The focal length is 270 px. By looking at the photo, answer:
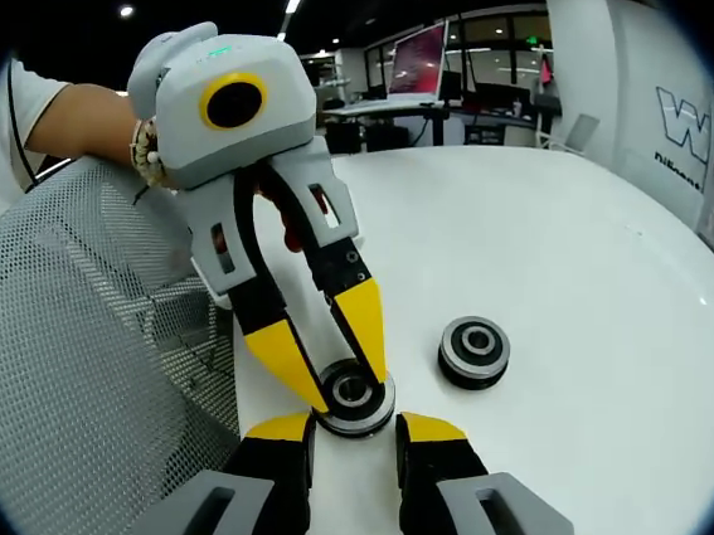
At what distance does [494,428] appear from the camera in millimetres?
109

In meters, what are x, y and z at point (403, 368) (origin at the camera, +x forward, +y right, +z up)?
(0.148, 0.028, -0.059)

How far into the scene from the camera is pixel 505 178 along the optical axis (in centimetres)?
40.6

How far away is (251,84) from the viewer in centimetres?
8.0

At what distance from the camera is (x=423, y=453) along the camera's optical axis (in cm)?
7.0

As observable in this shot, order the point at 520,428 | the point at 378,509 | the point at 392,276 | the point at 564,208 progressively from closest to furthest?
the point at 378,509, the point at 520,428, the point at 392,276, the point at 564,208

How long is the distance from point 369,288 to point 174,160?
0.106 meters

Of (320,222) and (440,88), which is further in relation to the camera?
(440,88)

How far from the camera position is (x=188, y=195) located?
11.1cm

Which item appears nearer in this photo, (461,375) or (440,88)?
(461,375)

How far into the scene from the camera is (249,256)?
11.4cm

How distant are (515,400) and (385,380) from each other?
0.262 feet

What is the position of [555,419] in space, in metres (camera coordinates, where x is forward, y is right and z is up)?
(0.102, 0.115, -0.085)

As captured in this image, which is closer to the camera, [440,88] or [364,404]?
[364,404]

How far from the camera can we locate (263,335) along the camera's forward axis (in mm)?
104

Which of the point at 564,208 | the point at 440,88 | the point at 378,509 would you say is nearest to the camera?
the point at 378,509

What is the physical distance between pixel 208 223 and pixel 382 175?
354 mm

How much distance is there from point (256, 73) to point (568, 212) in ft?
1.389

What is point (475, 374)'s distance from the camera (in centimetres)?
12.0

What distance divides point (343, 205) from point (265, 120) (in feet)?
0.181

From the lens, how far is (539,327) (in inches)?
6.18

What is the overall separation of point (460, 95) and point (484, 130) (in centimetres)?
76.8

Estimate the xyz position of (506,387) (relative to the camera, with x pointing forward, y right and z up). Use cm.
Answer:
(12.7, 8.8, -6.9)
